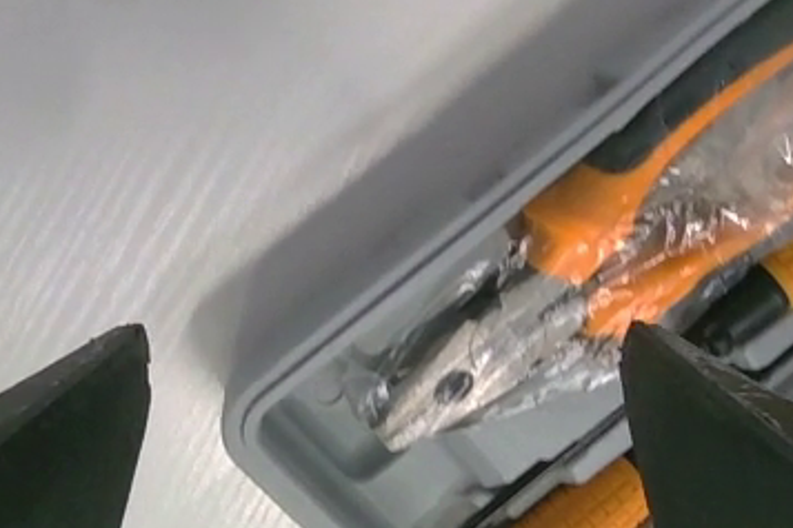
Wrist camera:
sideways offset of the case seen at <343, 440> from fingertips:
0.9 centimeters to the left
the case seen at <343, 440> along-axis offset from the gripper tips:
2.0 centimeters
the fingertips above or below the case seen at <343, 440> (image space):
above
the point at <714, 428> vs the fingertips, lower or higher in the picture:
lower
